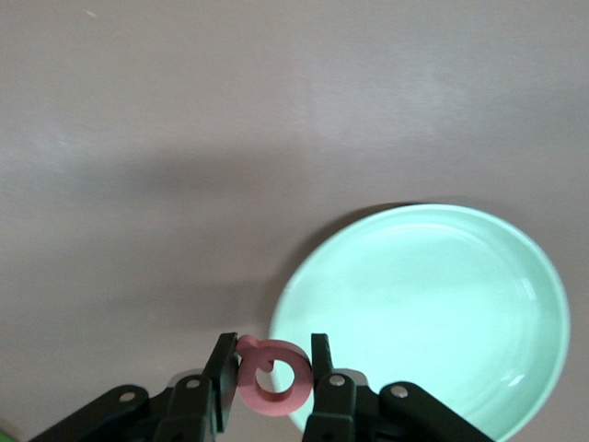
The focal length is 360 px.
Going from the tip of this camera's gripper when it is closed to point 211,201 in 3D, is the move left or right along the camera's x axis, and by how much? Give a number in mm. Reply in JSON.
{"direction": "left", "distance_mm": 46}

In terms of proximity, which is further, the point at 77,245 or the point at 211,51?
the point at 77,245

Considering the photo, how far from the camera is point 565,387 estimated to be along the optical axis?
0.272 metres

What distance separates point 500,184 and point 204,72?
8.09 inches

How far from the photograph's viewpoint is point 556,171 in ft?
0.771

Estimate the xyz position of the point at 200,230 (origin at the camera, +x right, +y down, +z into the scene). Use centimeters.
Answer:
(-6.6, 0.6, 24.2)

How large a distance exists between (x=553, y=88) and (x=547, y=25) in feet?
0.124

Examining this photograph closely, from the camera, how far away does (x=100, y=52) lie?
8.53 inches

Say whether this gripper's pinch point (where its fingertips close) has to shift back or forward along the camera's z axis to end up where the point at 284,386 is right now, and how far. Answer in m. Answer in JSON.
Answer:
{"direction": "forward", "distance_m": 0.080}

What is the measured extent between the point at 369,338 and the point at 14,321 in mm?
257

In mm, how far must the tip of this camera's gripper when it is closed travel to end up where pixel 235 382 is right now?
22

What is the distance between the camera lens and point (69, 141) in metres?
0.228

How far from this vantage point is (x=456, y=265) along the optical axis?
0.802ft

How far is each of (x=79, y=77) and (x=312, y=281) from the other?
0.196 meters

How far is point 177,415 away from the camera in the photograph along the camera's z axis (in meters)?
0.095

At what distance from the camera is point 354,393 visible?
4.34 inches

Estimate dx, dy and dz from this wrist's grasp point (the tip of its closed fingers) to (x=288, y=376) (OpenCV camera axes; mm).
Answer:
(5, 47, 82)

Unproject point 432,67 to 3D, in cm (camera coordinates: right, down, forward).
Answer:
(8.4, -9.6, 22.0)

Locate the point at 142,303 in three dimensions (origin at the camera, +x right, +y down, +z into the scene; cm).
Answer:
(-11.0, 5.8, 25.4)

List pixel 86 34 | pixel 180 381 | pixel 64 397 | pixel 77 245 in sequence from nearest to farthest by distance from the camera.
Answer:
pixel 180 381
pixel 86 34
pixel 77 245
pixel 64 397

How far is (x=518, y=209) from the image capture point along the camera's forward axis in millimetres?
241

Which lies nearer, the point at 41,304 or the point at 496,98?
the point at 496,98

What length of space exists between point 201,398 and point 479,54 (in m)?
0.239

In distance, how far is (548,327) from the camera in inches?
9.35

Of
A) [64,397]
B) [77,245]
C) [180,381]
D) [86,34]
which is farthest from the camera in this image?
[64,397]

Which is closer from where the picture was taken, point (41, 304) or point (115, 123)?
point (115, 123)

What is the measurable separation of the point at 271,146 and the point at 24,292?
0.668 ft
